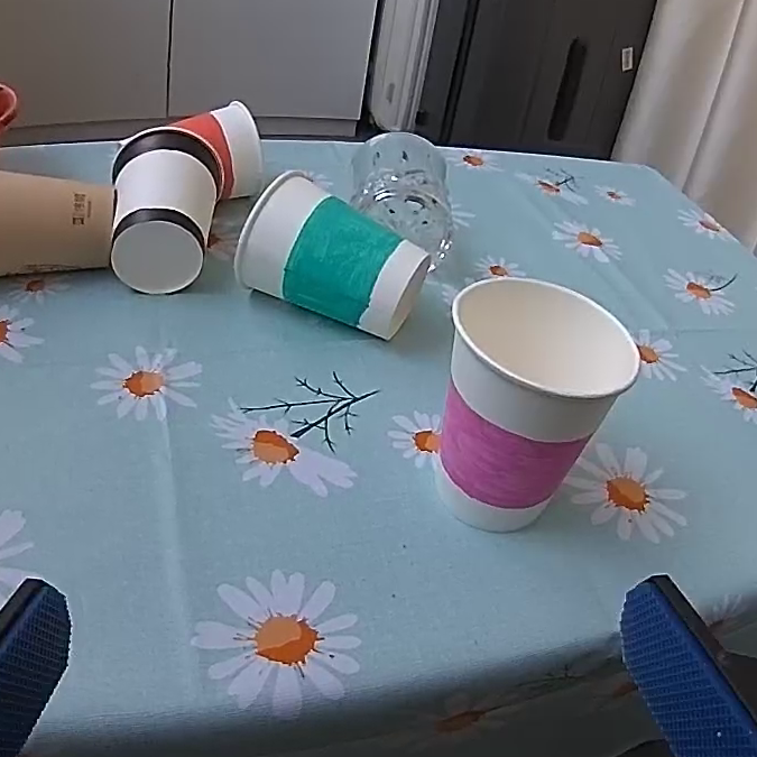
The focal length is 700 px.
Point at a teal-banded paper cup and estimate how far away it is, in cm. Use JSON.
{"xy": [305, 248], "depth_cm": 36.2}
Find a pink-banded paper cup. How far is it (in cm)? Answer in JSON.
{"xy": [511, 450], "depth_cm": 26.1}
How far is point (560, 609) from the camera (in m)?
0.271
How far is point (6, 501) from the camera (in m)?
0.271
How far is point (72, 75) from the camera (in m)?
1.470
